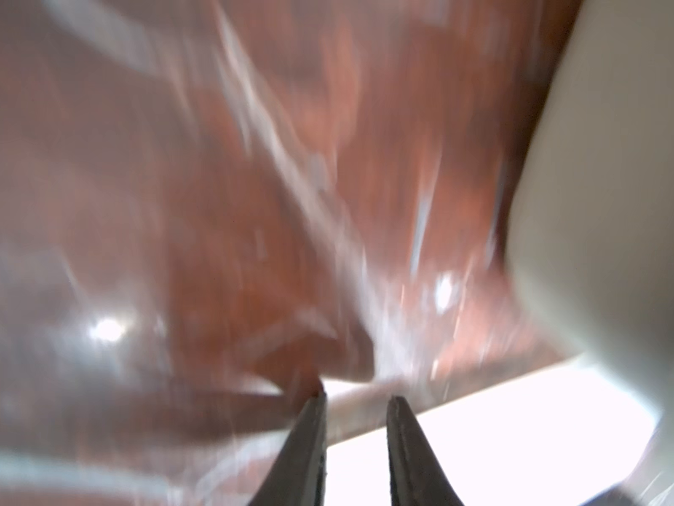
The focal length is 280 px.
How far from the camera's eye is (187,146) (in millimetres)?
62

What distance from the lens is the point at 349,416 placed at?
4.05 inches

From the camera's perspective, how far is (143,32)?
5.5 centimetres

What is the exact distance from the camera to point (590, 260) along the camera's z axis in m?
0.059

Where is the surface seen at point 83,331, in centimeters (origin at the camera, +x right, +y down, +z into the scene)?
(-5.7, 1.6, 6.8)

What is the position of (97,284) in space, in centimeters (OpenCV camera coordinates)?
(-5.2, 0.6, 6.6)

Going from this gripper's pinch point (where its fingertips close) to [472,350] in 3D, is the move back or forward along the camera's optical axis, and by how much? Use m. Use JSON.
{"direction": "forward", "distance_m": 0.018}

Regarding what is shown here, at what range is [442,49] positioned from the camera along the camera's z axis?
0.072m

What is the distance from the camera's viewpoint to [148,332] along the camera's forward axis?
0.072 metres

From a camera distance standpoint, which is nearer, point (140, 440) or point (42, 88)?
point (42, 88)

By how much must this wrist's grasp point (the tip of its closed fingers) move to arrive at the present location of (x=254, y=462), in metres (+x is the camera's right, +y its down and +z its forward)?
(-0.034, 0.014, 0.000)

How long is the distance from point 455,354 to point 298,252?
3.03 inches

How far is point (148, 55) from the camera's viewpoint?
0.184 feet

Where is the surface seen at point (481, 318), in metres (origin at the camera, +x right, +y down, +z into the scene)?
(0.057, 0.025, 0.109)

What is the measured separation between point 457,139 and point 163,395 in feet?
0.346

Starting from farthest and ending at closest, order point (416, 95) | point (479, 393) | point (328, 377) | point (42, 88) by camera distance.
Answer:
point (479, 393), point (328, 377), point (416, 95), point (42, 88)

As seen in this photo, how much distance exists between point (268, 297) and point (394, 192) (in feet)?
0.146

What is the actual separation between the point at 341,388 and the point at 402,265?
0.045m

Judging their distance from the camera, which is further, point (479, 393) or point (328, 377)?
point (479, 393)

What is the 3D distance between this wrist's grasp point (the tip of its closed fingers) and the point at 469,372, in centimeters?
5.4

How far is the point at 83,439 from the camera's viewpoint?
7.6 centimetres

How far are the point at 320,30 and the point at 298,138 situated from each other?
0.072 ft

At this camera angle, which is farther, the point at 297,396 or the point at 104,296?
the point at 297,396

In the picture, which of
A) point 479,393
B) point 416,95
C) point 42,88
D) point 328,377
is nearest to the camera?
point 42,88

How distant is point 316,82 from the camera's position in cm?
6.6

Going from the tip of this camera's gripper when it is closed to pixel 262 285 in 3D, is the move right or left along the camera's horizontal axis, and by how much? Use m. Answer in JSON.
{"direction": "left", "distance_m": 0.027}

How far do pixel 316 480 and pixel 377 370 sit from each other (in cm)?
3.6
